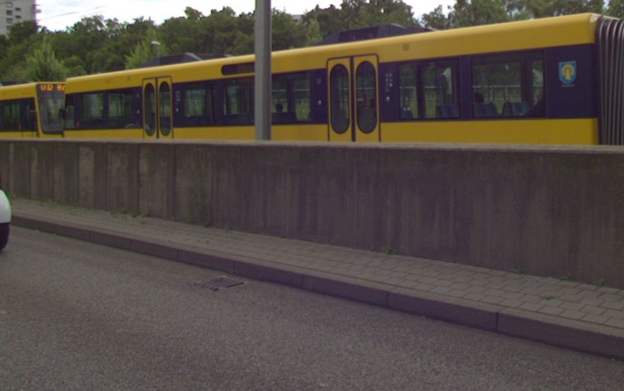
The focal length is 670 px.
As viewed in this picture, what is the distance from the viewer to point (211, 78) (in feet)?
56.9

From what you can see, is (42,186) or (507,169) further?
(42,186)

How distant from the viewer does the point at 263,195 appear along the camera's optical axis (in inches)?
315

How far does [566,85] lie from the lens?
1340 cm

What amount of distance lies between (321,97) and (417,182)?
9863 millimetres

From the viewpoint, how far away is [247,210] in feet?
26.7

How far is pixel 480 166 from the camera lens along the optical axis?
5.91m

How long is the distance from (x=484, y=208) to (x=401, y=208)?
93 centimetres

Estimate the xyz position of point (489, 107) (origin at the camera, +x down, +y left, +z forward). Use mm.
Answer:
(-1818, -3814, 14156)

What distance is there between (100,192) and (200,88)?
753cm

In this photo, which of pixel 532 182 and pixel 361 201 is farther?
pixel 361 201

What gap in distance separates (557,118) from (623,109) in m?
1.11

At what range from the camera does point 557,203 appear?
17.8ft

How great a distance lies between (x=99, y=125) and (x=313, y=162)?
51.9ft

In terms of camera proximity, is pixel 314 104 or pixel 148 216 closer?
pixel 148 216

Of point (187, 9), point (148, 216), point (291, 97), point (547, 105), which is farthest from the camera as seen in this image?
point (187, 9)

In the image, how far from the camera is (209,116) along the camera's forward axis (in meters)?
17.8

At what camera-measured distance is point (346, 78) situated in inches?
560

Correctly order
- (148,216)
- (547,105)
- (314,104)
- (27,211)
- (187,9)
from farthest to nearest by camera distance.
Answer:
(187,9), (314,104), (547,105), (148,216), (27,211)

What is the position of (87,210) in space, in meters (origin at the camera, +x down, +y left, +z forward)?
(0.20, 3.45, 10.73)

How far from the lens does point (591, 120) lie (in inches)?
421

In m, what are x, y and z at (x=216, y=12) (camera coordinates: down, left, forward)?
(-20.78, 11.23, 78.00)

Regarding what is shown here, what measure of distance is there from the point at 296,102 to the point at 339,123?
1.39 meters
